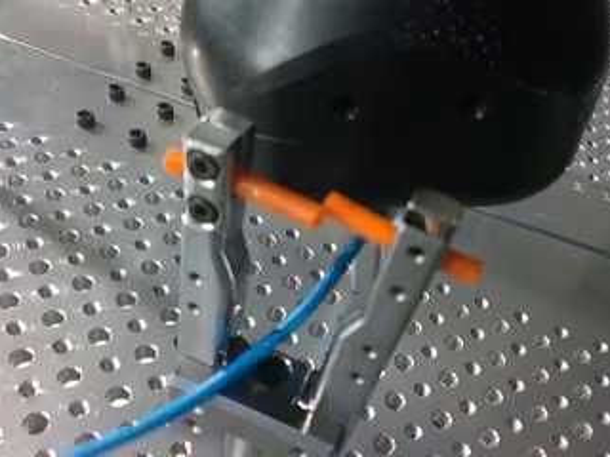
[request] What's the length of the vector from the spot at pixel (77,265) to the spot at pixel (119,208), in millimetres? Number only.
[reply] 39
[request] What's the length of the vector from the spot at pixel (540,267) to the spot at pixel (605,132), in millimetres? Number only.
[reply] 169
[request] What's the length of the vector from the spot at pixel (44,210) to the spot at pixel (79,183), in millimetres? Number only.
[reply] 23
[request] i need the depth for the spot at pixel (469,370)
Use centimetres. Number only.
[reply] 25.6
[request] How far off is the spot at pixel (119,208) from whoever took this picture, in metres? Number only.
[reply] 0.284
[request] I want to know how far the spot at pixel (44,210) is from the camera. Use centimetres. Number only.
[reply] 27.6
